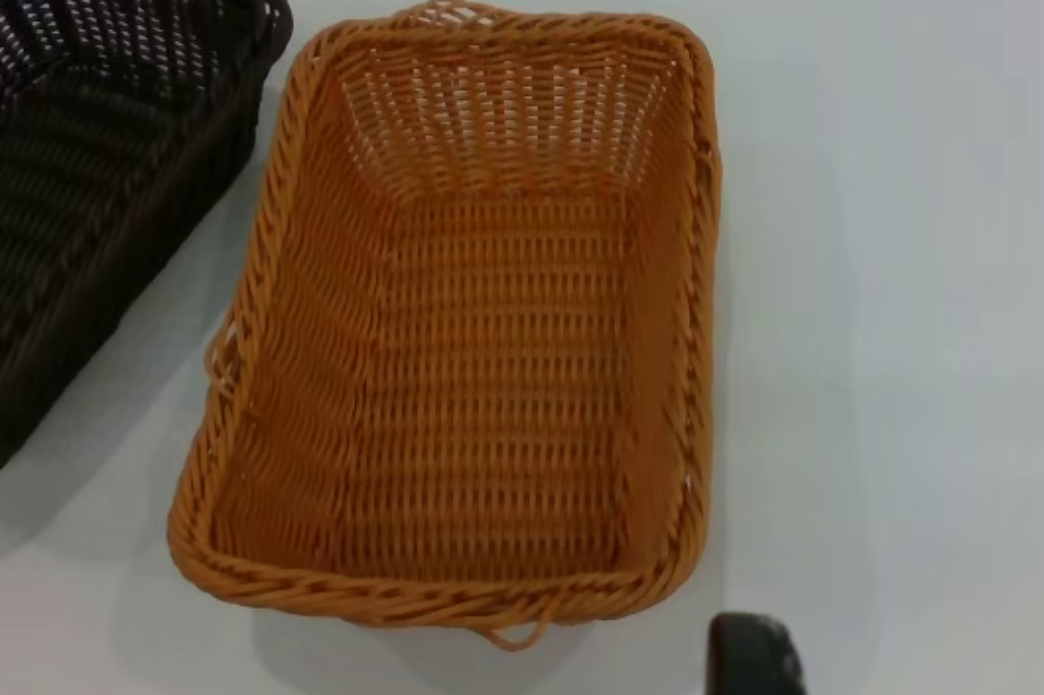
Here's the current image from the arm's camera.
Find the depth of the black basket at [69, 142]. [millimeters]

629 mm.

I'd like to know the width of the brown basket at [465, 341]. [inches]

7.6 in.

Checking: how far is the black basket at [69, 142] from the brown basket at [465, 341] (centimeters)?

25.0 cm.

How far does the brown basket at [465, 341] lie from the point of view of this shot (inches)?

21.5 in.

